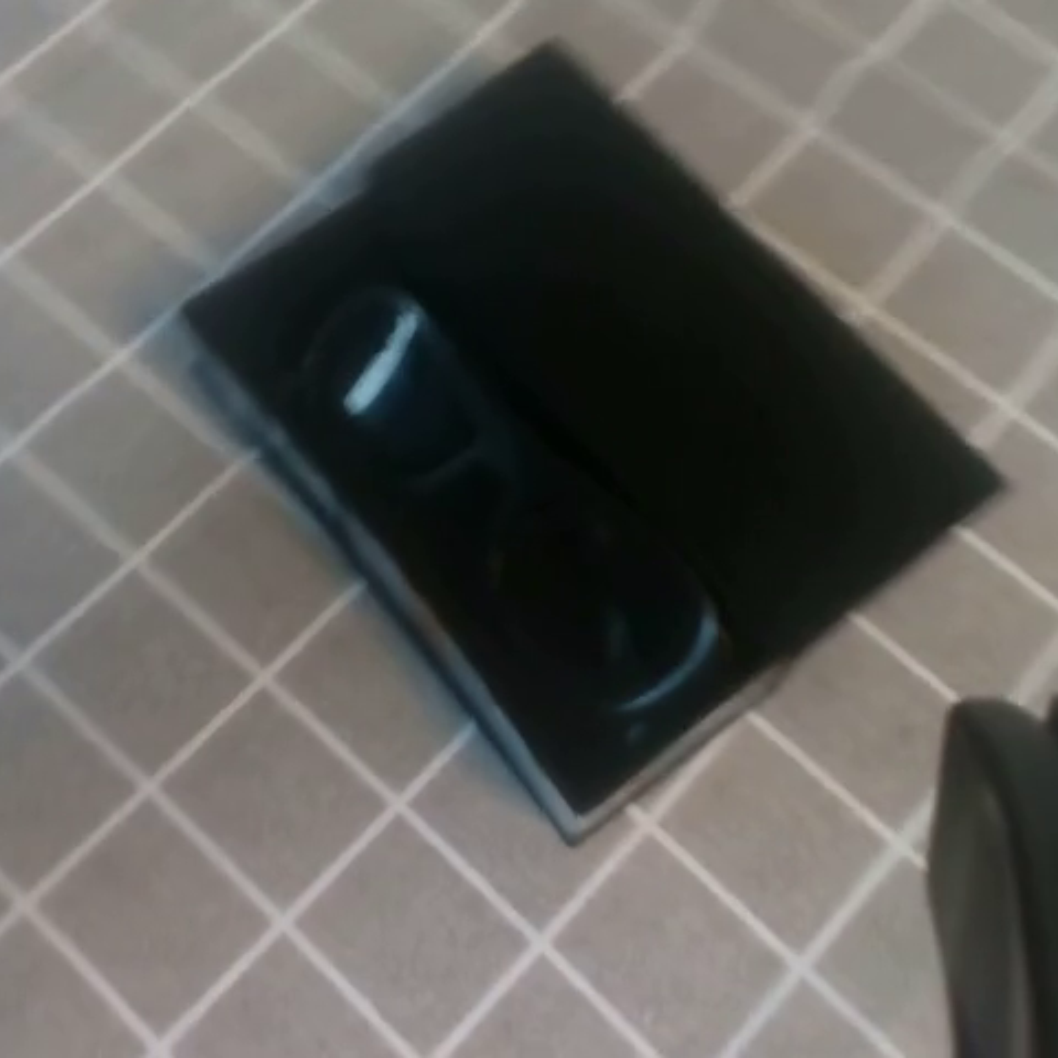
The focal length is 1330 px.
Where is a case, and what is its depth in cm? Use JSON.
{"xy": [732, 364], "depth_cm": 33.2}
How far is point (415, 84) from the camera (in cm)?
40.9
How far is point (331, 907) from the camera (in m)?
0.323
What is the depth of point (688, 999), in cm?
31.5
